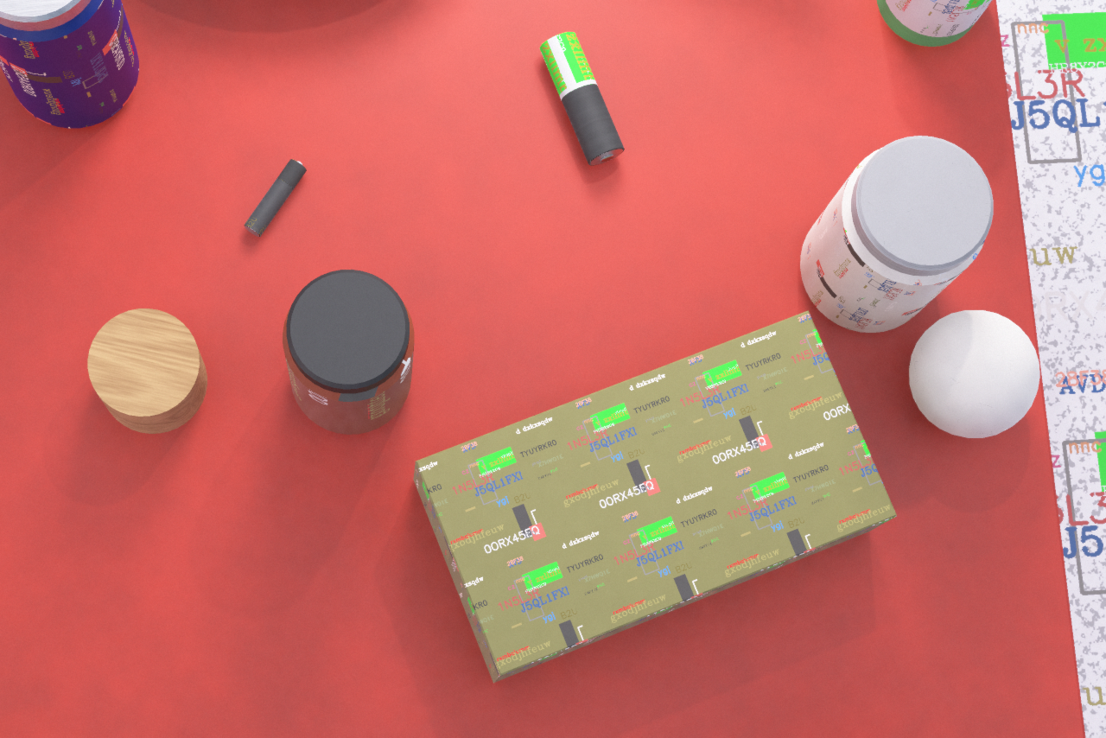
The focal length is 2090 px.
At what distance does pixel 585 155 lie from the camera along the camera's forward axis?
3.661ft

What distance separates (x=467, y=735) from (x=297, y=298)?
245 mm

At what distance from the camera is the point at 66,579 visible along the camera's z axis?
3.475 feet

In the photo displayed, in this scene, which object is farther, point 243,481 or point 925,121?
point 925,121

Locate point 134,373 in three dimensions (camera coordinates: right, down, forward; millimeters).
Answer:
(-207, 2, 1034)

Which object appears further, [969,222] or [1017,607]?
[1017,607]

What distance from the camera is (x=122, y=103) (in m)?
1.101

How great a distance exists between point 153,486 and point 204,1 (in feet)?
0.869

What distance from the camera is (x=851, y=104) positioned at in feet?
3.760

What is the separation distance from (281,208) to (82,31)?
0.162m

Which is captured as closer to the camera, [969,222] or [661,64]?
[969,222]

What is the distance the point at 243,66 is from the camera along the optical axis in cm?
112.2

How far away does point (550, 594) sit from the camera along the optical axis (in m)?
1.016

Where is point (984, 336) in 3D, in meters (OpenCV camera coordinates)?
(0.218, -0.016, 1.058)

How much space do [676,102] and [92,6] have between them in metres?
0.325

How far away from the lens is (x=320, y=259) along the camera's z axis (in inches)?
43.46

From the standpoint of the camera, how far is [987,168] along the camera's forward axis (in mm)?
1145
